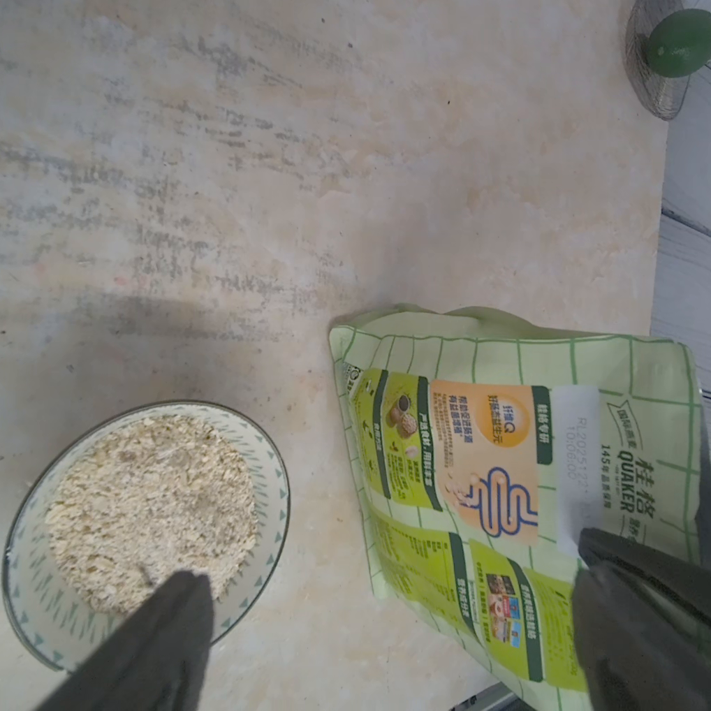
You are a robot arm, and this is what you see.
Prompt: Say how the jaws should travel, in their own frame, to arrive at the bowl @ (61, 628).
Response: 13.2 cm to the left, 10.8 cm down, 5.7 cm forward

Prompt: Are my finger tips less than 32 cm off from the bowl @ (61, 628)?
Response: yes

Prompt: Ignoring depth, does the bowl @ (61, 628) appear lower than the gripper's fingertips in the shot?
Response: yes

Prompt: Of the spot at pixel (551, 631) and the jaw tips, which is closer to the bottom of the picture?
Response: the spot at pixel (551, 631)

